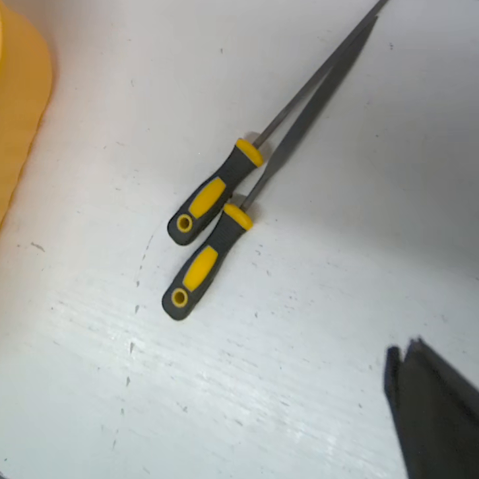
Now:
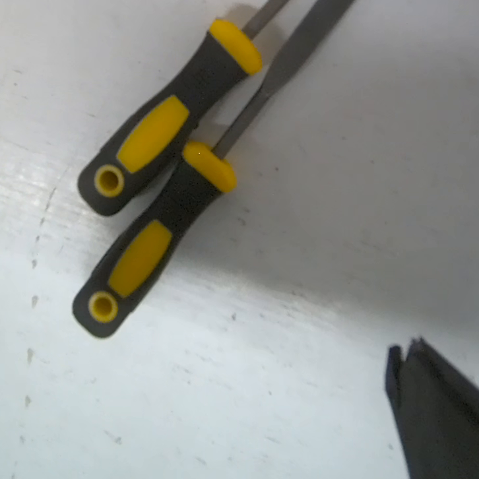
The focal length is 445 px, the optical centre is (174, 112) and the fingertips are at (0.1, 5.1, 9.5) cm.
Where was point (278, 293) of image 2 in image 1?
[281, 298]
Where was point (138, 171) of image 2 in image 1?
[200, 217]
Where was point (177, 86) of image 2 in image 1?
[220, 172]
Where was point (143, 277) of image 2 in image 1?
[203, 278]
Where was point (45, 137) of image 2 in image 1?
[148, 206]
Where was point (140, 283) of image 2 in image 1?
[201, 282]
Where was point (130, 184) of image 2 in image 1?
[196, 225]
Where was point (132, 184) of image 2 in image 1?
[196, 225]
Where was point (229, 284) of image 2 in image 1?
[252, 293]
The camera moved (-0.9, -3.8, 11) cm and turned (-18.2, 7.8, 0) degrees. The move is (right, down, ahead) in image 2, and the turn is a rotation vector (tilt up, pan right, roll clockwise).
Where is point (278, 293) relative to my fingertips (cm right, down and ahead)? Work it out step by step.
Same point in image 1: (281, 298)
Lens distortion: small
Without the rotation = (281, 298) rotated by (18.2, -7.8, 0) degrees = (213, 145)
Parallax in y = 145 − 293 = -148 px
Pixels from centre = 145 − 112 = 33 px
Depth = (focal length × move down − pixels from centre × move ahead) ÷ parallax = (445 × (-3.8) − 33 × 11) ÷ (-148) = (-1691 − 363) ÷ (-148) = -2054 ÷ (-148) = 13.9 cm
Right of the camera ≈ 3.2 cm
Down from the camera ≈ 5.3 cm
From the fingertips = (right, down, depth) − fingertips = (3.2, 5.3, 13.9) − (0.1, 5.1, 9.5) = (3.1, 0.2, 4.4) cm
Between the fingers? no
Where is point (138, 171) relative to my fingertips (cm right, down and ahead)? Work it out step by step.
Same point in image 1: (200, 217)
Lens distortion: small, but non-square pixels can throw off triangulation
Depth by eye ≈ 11.8 cm
Right of the camera = (x − centre x) × depth ÷ focal length = (138 − 174) × 11.8 ÷ 445 = -1.0 cm
Down from the camera = (y − centre y) × depth ÷ focal length = (171 − 112) × 11.8 ÷ 445 = 1.6 cm
From the fingertips = (right, down, depth) − fingertips = (-1.0, 1.6, 11.8) − (0.1, 5.1, 9.5) = (-1.1, -3.5, 2.3) cm
Between the fingers? no
